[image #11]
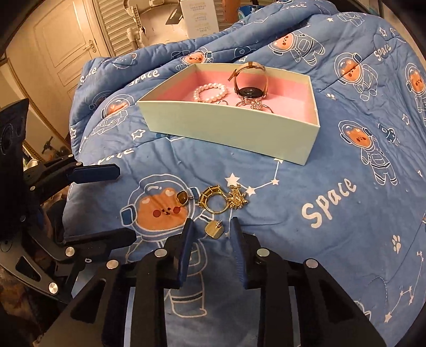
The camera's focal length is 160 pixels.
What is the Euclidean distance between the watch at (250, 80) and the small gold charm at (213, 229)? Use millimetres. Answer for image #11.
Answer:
235 mm.
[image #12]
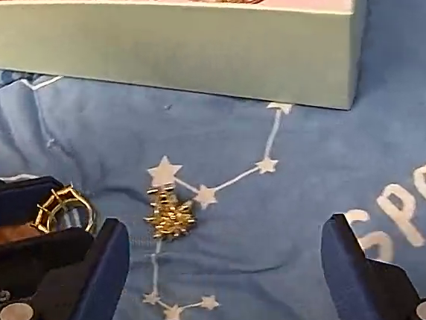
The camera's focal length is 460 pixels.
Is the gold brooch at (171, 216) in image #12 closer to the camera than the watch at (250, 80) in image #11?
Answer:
Yes.
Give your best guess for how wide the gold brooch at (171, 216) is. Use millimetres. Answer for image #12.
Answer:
18 mm.
